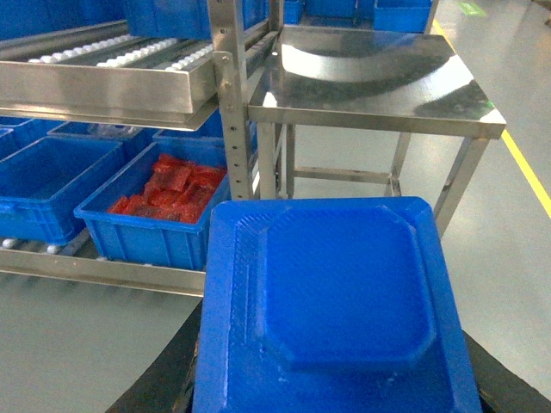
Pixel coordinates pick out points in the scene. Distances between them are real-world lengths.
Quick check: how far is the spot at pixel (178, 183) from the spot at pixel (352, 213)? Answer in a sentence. The distance is about 1.169 meters.
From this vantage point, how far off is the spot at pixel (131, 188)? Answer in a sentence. The depth is 1.131 meters.
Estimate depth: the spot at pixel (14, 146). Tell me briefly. 1.343 meters from the camera.
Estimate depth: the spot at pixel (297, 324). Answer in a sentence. It's roughly 0.061 meters from the lens.
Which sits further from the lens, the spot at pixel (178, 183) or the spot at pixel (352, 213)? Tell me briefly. Farther: the spot at pixel (178, 183)
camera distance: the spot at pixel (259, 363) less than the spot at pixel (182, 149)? Yes.
